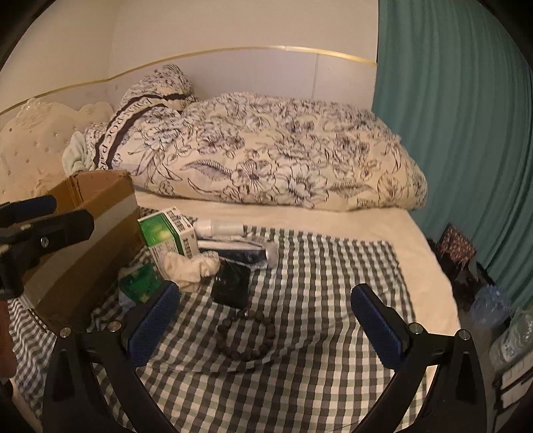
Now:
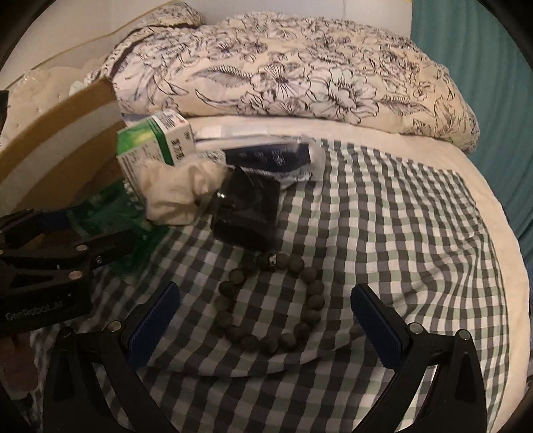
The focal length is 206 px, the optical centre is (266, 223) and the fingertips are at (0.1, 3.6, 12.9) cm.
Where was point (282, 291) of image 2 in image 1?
[252, 329]
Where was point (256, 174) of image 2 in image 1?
[235, 264]
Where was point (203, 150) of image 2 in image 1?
[204, 248]
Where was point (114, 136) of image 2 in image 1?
[136, 222]
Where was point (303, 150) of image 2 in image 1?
[262, 254]
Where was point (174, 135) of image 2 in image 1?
[184, 235]
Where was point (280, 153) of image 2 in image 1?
[249, 255]
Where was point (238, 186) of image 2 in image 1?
[226, 273]
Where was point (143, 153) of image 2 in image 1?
[165, 246]
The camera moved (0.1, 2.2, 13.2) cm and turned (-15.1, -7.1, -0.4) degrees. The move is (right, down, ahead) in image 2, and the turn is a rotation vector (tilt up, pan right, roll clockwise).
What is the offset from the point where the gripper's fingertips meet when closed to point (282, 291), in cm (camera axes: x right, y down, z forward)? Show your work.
Same point in image 1: (252, 329)
Lens distortion: too large to triangulate
Depth by eye ≈ 14.3 cm
Right of the camera ≈ 1.2 cm
Down from the camera ≈ 4.9 cm
From the fingertips = (right, down, depth) − fingertips = (1.2, 4.9, 14.3) − (0.1, 3.6, 12.9) = (1.1, 1.3, 1.4) cm
Is that point where the fingertips would close? maybe
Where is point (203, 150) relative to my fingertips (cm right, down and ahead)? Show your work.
Same point in image 1: (204, 248)
Lens distortion: too large to triangulate
Depth by eye ≈ 17.9 cm
Right of the camera ≈ -5.9 cm
Down from the camera ≈ -6.9 cm
From the fingertips = (right, down, depth) − fingertips = (-5.9, -6.9, 17.9) − (0.1, 3.6, 12.9) = (-6.0, -10.5, 5.0) cm
Is that point where the fingertips would close? no
